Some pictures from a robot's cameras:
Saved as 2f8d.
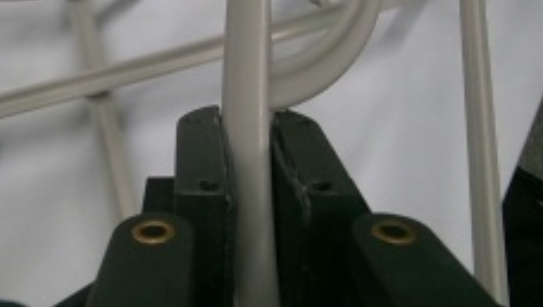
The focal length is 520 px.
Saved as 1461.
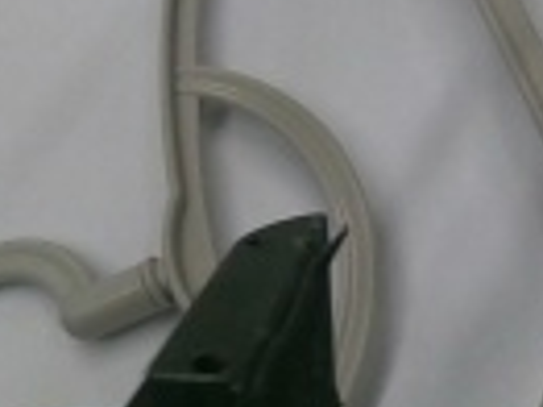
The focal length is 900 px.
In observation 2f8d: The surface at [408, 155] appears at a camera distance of 247 millimetres.
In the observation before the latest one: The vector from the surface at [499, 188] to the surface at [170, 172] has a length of 140 millimetres.
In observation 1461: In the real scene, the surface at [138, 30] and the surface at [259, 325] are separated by 221 millimetres, point to point.
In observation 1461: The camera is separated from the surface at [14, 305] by 256 millimetres.
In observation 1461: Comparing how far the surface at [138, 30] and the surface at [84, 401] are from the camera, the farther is the surface at [138, 30].
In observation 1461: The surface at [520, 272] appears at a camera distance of 213 millimetres.
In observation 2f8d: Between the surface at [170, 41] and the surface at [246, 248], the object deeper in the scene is the surface at [170, 41].
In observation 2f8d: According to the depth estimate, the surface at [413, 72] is 269 millimetres from the camera.
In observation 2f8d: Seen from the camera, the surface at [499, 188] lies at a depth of 238 millimetres.
